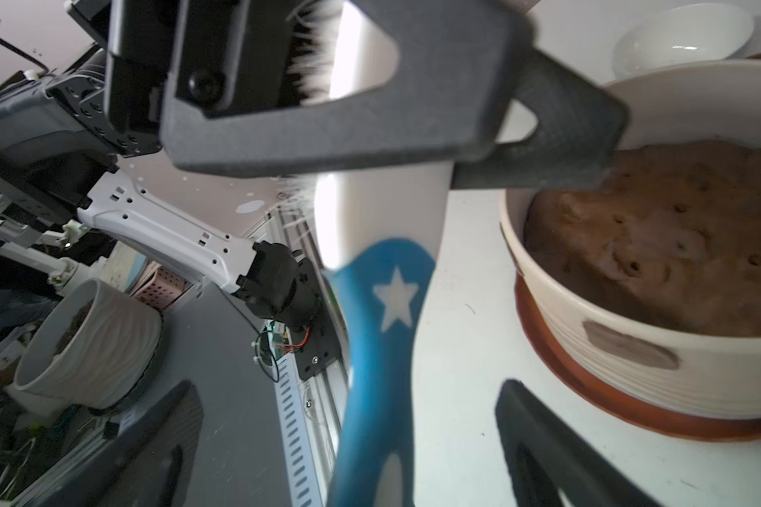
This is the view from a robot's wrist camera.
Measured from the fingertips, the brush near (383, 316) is 3.8cm away.
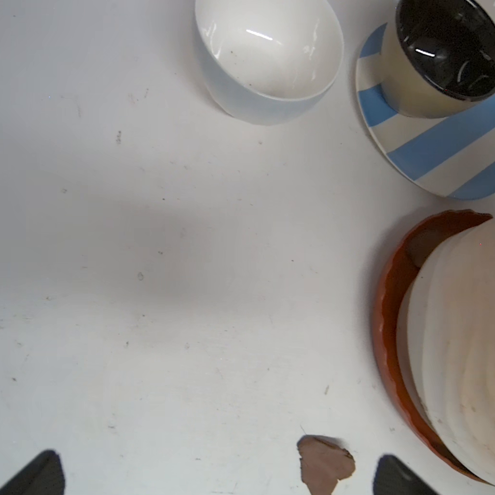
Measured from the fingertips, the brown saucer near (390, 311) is 22.7cm away.
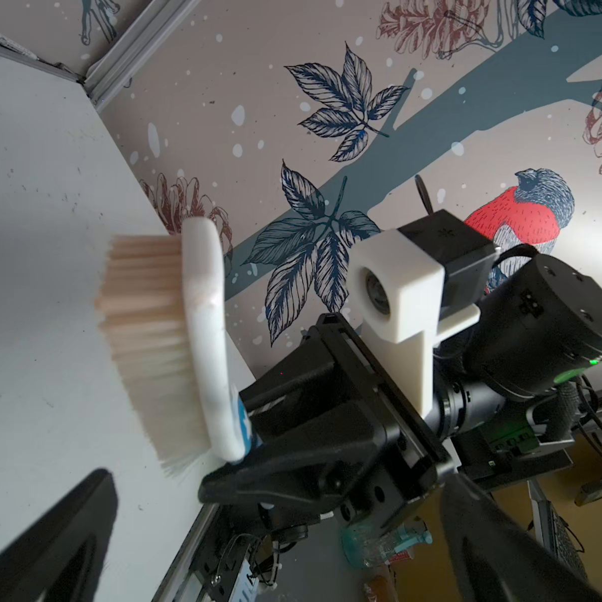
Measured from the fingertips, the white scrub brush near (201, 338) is 4.7cm away.
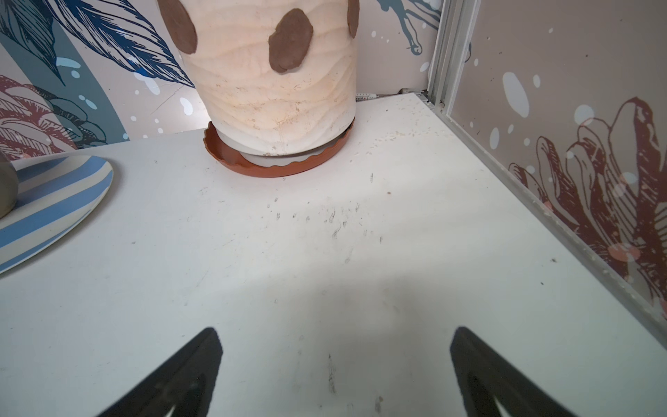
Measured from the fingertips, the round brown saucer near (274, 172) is 22.8cm away.
